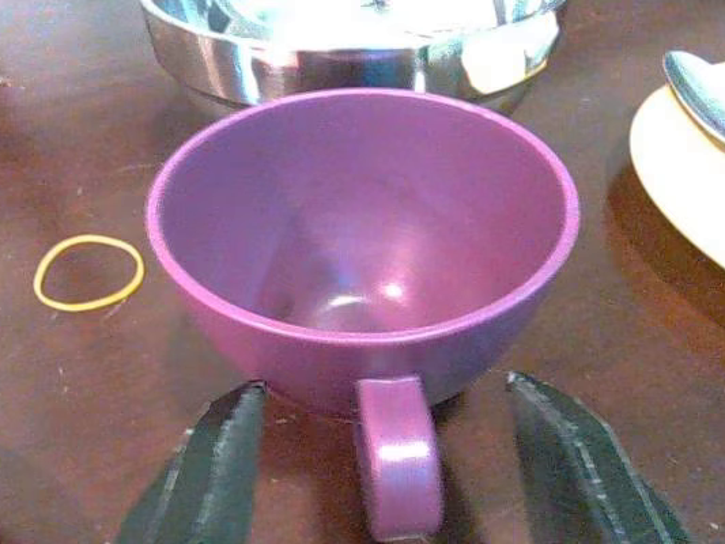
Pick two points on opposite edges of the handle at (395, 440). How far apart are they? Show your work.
Physical size ≈ 3.0 cm
Endpoints: (386, 380), (410, 536)
Apparent size = sqrt((410 - 386)^2 + (536 - 380)^2) = 158 px
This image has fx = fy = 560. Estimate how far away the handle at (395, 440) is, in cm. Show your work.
Depth = focal length * physical size / apparent size = 560 * 3.0 / 158 = 10.6 cm
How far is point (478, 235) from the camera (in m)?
0.173
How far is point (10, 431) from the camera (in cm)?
17.1
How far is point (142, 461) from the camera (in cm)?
16.3
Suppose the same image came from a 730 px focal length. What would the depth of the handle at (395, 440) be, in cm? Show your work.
Depth = focal length * physical size / apparent size = 730 * 3.0 / 158 = 13.9 cm
